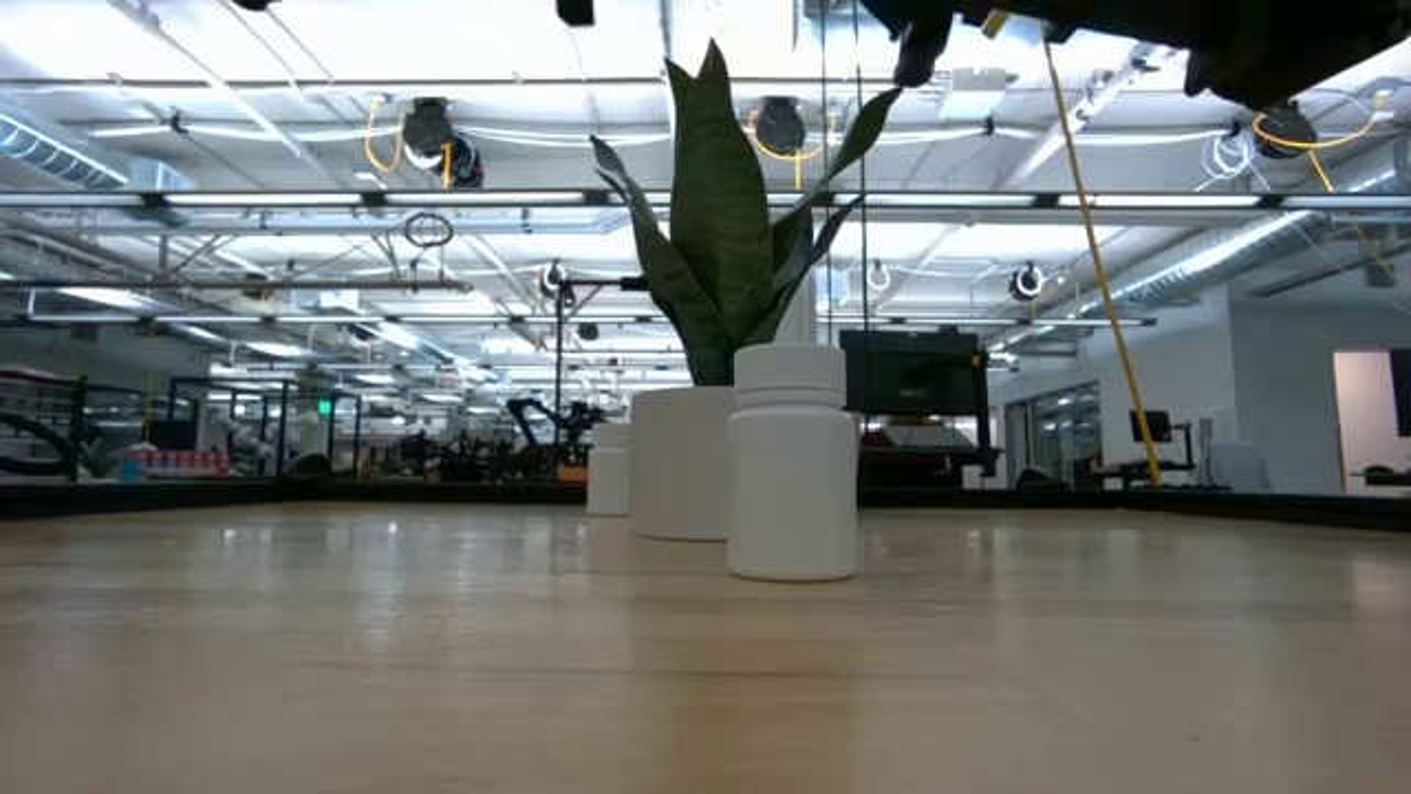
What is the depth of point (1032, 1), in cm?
33.2
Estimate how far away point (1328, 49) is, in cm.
31.8
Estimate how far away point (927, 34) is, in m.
0.405
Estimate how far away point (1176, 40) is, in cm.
33.4
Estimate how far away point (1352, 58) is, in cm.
32.2
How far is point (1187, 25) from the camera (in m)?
0.323
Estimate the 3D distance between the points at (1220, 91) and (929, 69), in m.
0.143
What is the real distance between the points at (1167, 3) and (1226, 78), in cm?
6.8
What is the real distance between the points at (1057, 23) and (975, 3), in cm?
4.0
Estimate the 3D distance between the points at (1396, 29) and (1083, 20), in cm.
12.8
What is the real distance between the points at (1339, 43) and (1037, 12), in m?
0.125
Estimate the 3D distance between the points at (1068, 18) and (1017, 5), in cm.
2.4
